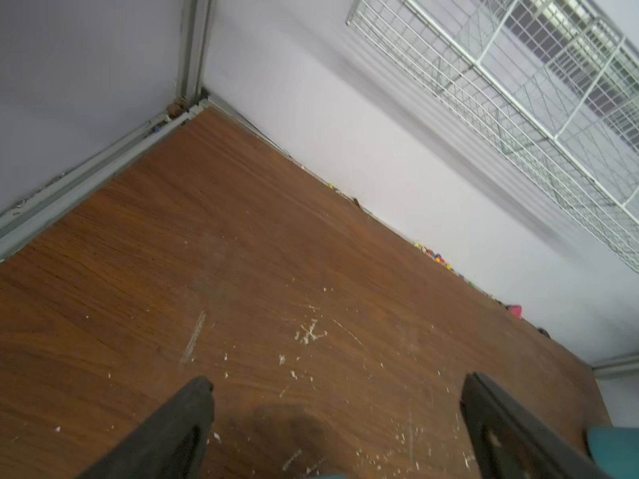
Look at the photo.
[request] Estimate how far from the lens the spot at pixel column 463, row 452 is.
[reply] Roughly 383 mm.
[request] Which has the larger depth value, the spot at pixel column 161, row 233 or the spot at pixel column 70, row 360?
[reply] The farther one is the spot at pixel column 161, row 233.
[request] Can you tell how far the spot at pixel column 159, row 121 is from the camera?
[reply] Its depth is about 446 mm.
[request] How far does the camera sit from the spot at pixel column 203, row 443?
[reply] Roughly 91 mm.
